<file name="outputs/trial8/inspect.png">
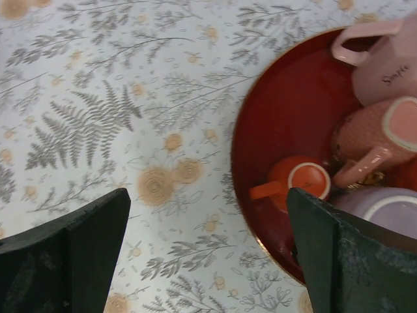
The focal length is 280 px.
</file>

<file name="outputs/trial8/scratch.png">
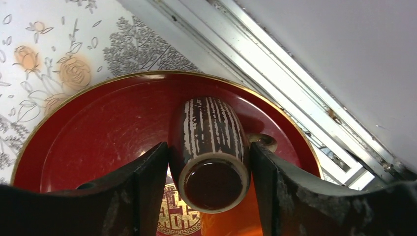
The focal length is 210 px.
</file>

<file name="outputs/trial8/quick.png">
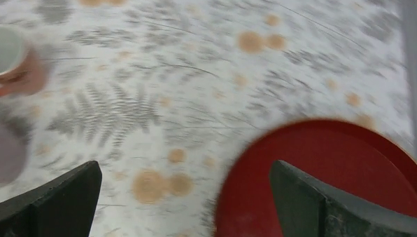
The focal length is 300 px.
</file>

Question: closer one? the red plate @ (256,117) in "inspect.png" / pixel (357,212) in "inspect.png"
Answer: pixel (357,212) in "inspect.png"

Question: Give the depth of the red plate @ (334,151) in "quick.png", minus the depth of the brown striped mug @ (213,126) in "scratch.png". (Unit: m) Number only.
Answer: 0.304

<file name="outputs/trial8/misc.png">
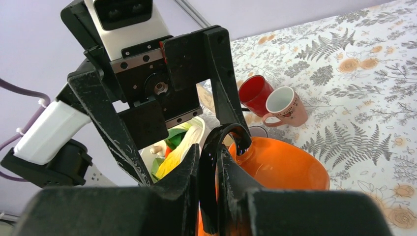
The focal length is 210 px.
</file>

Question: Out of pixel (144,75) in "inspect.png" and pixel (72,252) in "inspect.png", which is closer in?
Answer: pixel (72,252) in "inspect.png"

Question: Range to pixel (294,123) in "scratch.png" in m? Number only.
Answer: 0.182

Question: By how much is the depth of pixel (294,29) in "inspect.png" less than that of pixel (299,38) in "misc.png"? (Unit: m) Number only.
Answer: 0.313

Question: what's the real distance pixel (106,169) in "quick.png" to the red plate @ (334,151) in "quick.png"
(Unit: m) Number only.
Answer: 0.316

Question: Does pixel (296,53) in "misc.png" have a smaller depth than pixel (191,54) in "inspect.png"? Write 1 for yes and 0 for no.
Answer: 0

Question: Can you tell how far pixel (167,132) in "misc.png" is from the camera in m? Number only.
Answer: 0.230

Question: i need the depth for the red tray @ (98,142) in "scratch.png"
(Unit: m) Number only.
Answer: 0.202

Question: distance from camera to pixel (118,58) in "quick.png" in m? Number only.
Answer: 0.447

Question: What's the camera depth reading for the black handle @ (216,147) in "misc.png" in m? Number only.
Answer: 0.125

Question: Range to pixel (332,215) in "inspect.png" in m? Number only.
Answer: 0.102

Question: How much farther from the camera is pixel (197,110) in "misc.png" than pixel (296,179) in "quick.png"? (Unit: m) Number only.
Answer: 0.130

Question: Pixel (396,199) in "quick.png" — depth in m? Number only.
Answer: 0.422

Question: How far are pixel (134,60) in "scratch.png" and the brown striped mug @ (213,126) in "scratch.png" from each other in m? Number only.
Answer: 0.103

